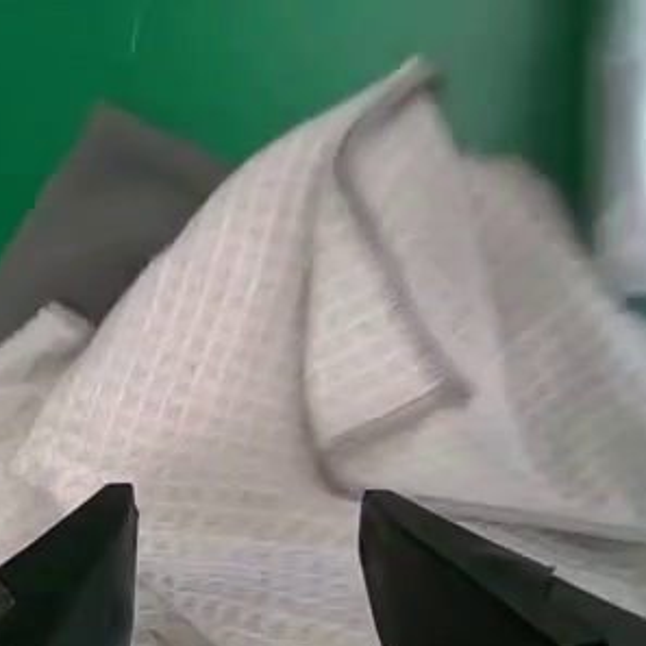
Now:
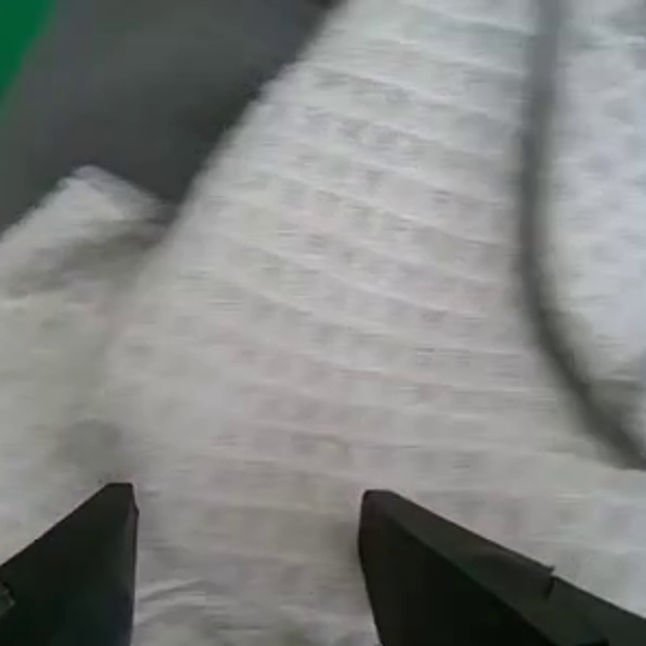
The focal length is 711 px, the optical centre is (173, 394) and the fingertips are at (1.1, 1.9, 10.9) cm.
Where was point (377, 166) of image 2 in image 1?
[211, 313]
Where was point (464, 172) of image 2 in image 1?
[263, 318]
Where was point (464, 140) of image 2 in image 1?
[263, 299]
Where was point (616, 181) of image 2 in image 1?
[346, 327]
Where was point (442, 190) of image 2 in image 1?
[250, 328]
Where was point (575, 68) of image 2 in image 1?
[320, 261]
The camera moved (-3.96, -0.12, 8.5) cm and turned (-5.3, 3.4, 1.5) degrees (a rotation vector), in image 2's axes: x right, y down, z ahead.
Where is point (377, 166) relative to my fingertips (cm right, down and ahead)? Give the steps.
Same point in image 1: (211, 313)
Lens distortion: small
Without the rotation = (211, 313) rotated by (5.3, -3.4, -1.5) degrees = (166, 245)
Parallax in x = 166 - 377 = -211 px
Pixels from centre = 166 - 173 = -7 px
Depth = (focal length * move right - pixels from centre * move ahead) / parallax = (711 * (-3.96) - (-7) * 8.5) / (-211) = (-2815.56 - (-59.5)) / (-211) = -2756.06 / (-211) = 13.1 cm
Right of the camera = (x - centre x) * depth / focal length = (377 - 173) * 13.1 / 711 = 3.8 cm
Down from the camera = (y - centre y) * depth / focal length = (166 - 394) * 13.1 / 711 = -4.2 cm
Offset = (right, down, depth) - fingertips = (3.8, -4.2, 13.1) - (1.1, 1.9, 10.9) = (2.7, -6.1, 2.2) cm
Would the fingertips close on that exact spot? no
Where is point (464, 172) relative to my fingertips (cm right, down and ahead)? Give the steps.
Same point in image 1: (263, 318)
Lens distortion: small
Without the rotation = (263, 318) rotated by (5.3, -3.4, -1.5) degrees = (218, 249)
Parallax in x = 218 - 464 = -246 px
Pixels from centre = 218 - 173 = 45 px
Depth = (focal length * move right - pixels from centre * move ahead) / parallax = (711 * (-3.96) - 45 * 8.5) / (-246) = (-2815.56 - 382.5) / (-246) = -3198.06 / (-246) = 13.0 cm
Right of the camera = (x - centre x) * depth / focal length = (464 - 173) * 13.0 / 711 = 5.3 cm
Down from the camera = (y - centre y) * depth / focal length = (172 - 394) * 13.0 / 711 = -4.1 cm
Offset = (right, down, depth) - fingertips = (5.3, -4.1, 13.0) - (1.1, 1.9, 10.9) = (4.2, -6.0, 2.1) cm
Would the fingertips close on that exact spot? no
